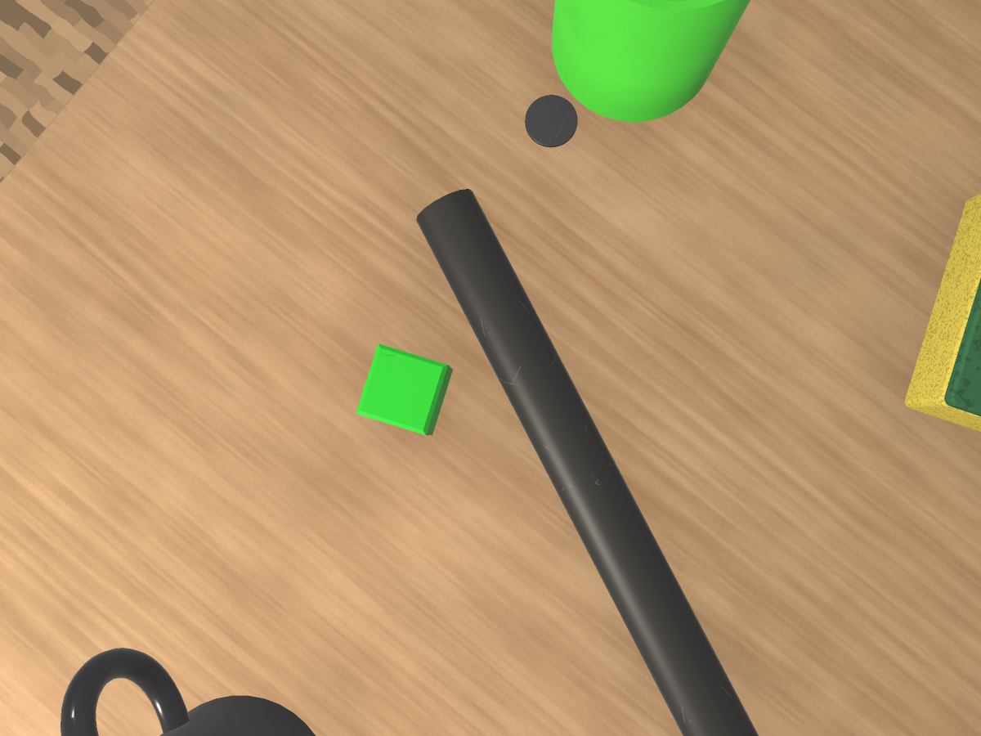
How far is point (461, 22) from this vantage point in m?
0.346

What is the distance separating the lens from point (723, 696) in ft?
0.984

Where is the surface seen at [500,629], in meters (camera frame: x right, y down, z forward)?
(0.004, 0.103, 0.327)

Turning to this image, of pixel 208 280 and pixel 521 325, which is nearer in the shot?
pixel 521 325

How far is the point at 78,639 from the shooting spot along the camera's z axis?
33.2 centimetres

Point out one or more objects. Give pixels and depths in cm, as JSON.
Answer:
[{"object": "coin", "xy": [551, 121], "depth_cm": 34.0}]

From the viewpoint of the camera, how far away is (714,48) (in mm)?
291

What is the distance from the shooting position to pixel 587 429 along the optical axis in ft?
1.015

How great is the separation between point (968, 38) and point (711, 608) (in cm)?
25.3

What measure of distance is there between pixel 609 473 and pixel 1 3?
108.5 centimetres

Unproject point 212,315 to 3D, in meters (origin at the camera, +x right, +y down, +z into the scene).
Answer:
(-0.114, -0.022, 0.340)

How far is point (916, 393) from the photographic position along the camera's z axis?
1.048 ft

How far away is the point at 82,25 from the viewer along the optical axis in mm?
1021

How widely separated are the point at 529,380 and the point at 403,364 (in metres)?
0.047

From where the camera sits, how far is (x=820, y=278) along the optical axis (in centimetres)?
33.4

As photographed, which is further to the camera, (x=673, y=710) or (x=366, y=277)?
(x=366, y=277)

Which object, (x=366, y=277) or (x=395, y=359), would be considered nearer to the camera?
(x=395, y=359)

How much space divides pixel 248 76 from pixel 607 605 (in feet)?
0.858
